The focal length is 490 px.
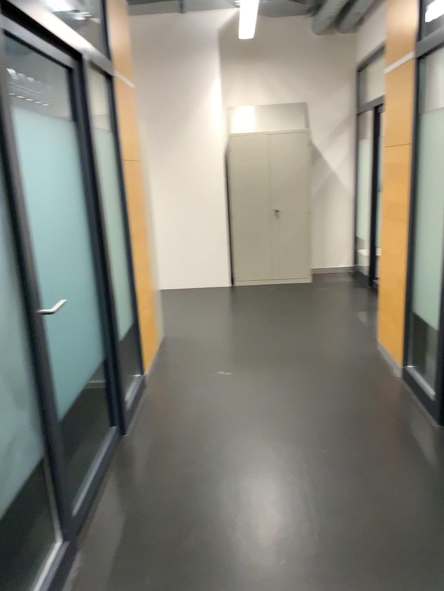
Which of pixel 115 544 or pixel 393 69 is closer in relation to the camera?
pixel 115 544

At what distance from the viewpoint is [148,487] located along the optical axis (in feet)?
7.78

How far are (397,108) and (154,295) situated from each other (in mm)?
2177

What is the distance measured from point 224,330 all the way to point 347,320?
1183 mm

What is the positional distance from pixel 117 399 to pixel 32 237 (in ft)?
4.34

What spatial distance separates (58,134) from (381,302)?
2433mm

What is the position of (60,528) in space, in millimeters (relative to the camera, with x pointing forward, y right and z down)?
(1881, -615, 918)

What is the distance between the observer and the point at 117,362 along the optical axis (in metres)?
2.77

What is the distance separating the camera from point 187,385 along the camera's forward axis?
3.49 m

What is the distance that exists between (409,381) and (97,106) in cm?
265

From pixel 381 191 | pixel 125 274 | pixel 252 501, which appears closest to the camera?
pixel 252 501

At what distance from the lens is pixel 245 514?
7.08 ft

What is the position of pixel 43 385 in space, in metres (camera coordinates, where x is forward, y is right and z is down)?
(1.74, -0.63, 0.34)

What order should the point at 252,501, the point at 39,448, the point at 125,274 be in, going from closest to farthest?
the point at 39,448, the point at 252,501, the point at 125,274

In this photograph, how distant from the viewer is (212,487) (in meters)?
2.35

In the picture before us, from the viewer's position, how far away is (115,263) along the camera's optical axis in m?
2.84

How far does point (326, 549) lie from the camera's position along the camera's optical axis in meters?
1.94

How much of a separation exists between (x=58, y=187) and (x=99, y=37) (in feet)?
4.51

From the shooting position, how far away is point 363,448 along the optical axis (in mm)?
2611

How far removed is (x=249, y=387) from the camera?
3.41 meters

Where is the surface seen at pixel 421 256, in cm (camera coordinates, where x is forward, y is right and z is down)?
(320, 130, -21)

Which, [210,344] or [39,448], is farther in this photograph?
[210,344]
